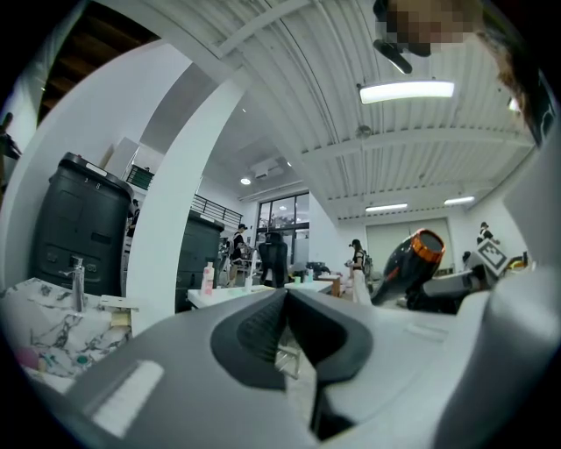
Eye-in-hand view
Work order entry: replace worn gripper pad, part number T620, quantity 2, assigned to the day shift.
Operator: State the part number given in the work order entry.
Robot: The part number is T620.
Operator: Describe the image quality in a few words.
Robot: Strong fisheye distortion, slightly soft, with dark corners.
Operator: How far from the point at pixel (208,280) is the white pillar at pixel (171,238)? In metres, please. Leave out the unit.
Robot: 0.37
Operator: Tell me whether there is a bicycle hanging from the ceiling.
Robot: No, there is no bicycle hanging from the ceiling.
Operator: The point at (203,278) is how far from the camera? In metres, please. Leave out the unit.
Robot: 0.71
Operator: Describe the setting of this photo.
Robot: It is a bright indoor workspace with white walls, a high beamed ceiling and several people in the background.
